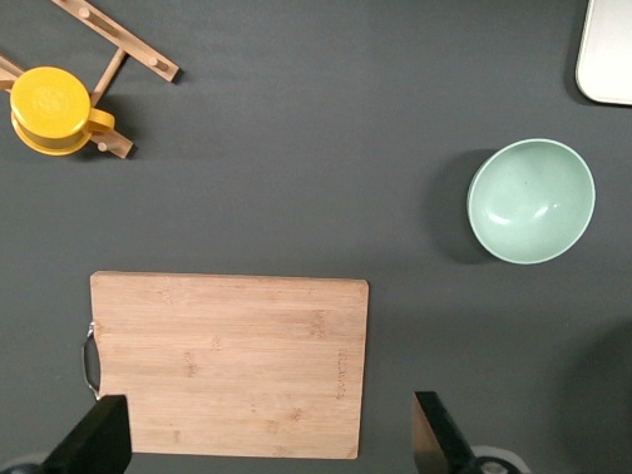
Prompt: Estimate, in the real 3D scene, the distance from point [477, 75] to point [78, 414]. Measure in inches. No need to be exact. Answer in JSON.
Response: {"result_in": 25}

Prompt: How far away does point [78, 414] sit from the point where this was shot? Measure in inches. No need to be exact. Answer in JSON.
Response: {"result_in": 24}

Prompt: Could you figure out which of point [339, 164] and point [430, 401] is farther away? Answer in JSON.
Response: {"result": "point [339, 164]"}

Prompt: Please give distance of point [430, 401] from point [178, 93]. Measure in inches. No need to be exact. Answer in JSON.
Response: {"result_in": 19}

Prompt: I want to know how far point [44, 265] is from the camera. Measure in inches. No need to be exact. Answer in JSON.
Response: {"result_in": 23}

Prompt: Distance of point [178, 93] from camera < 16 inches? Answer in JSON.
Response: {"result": false}

